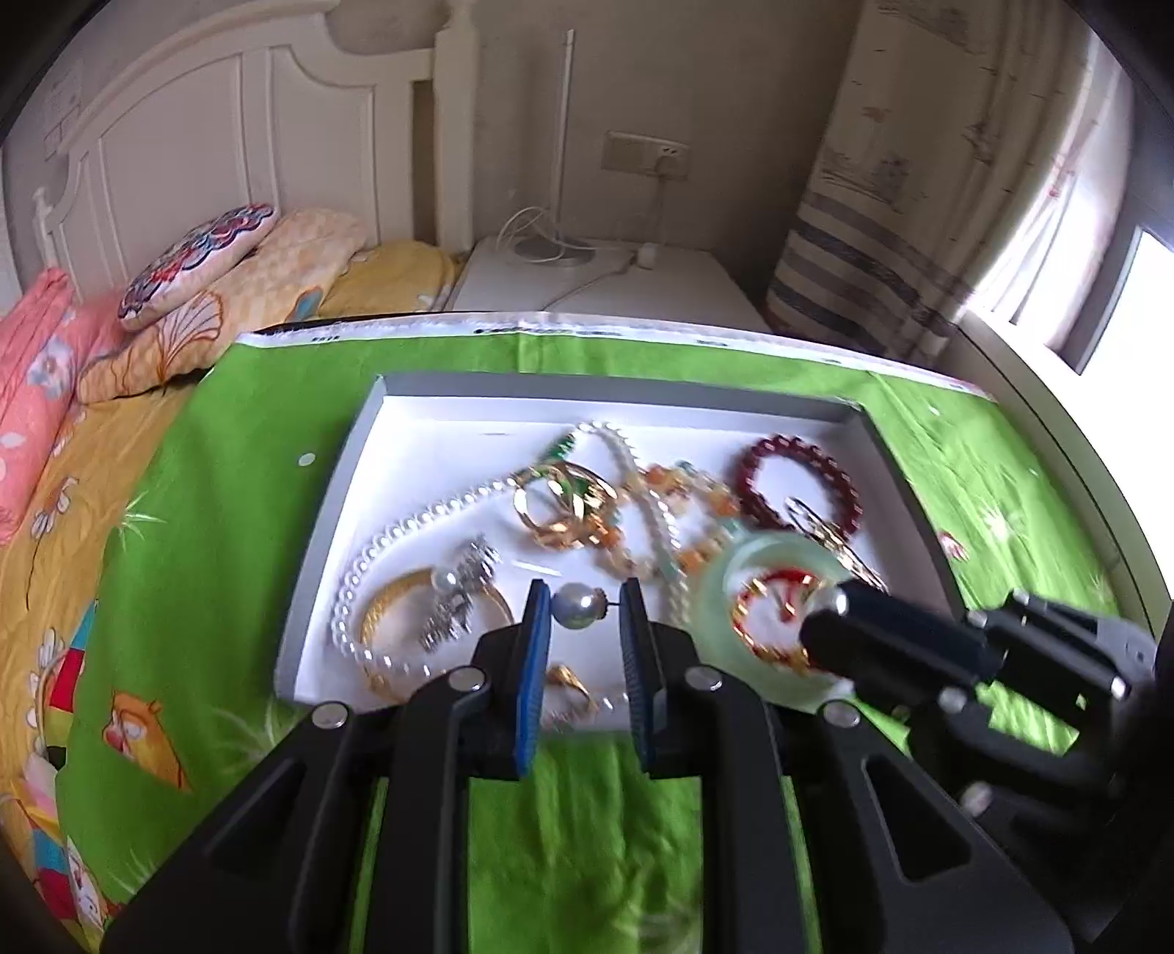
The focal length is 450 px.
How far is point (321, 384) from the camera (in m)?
0.259
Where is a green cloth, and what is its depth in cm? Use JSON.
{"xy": [206, 514], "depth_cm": 18.0}
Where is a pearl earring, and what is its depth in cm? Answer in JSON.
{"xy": [577, 607], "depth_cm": 11.8}
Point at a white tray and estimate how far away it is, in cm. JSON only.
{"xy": [855, 419], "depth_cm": 25.2}
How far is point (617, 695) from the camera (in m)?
0.154
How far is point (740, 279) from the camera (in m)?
0.954
